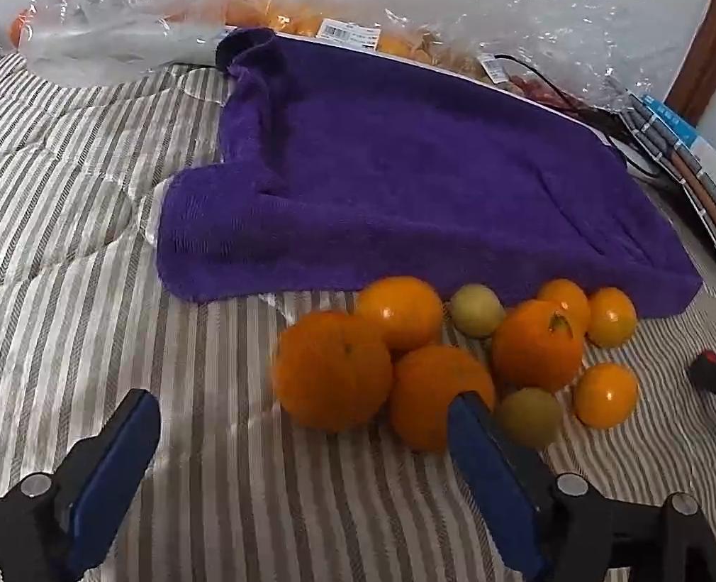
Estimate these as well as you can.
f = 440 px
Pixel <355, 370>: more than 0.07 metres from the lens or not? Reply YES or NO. YES
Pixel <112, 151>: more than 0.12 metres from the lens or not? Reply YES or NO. YES
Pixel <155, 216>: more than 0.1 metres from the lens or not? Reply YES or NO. YES
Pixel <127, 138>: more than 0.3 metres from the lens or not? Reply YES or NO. NO
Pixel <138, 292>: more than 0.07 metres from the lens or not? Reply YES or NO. YES
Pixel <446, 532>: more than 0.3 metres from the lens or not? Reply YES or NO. NO
